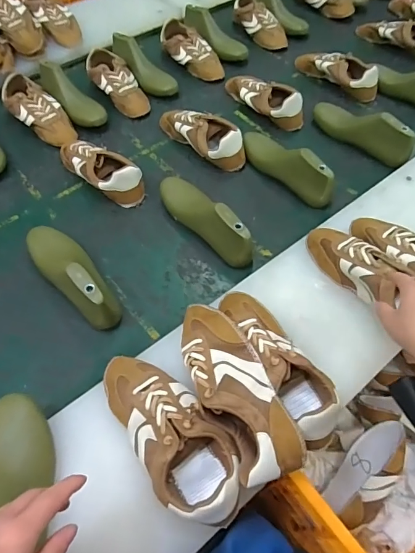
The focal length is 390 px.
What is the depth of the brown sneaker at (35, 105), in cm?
91.8
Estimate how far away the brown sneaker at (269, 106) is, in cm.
95.7
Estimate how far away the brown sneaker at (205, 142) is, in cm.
87.4
